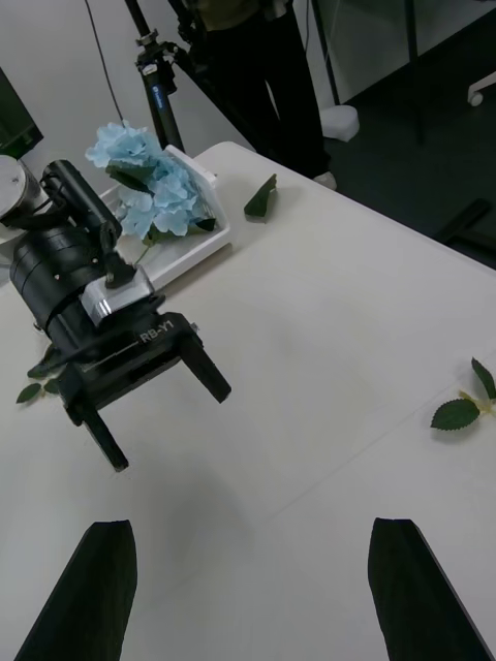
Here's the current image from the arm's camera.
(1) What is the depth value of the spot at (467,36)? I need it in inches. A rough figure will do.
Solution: Around 98 inches.
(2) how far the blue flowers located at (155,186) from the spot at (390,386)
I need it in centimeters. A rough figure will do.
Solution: Around 50 centimeters.
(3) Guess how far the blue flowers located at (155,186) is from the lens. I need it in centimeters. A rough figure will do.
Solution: Around 69 centimeters.
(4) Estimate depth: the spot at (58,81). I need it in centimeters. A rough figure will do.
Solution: Around 190 centimeters.
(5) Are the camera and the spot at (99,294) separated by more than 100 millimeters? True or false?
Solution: True.
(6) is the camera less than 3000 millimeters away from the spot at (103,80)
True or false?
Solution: True.
